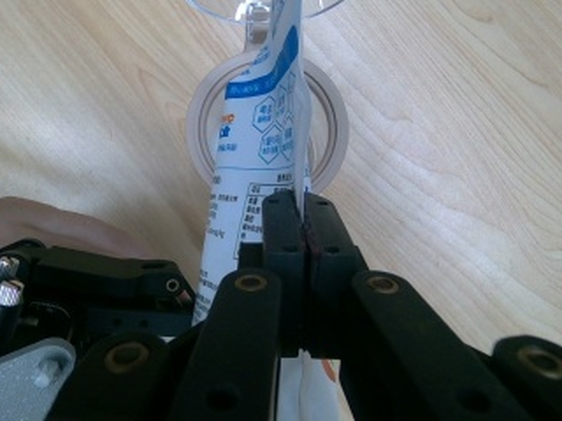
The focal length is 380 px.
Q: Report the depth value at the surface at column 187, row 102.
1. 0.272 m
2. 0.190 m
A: 1
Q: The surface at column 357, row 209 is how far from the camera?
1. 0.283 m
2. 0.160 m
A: 1
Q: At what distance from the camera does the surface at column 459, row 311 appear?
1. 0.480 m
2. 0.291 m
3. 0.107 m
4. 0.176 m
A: 2
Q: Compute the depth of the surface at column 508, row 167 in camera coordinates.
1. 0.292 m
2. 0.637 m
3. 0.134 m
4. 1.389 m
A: 1
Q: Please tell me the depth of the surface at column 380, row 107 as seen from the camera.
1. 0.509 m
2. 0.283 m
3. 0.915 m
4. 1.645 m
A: 2
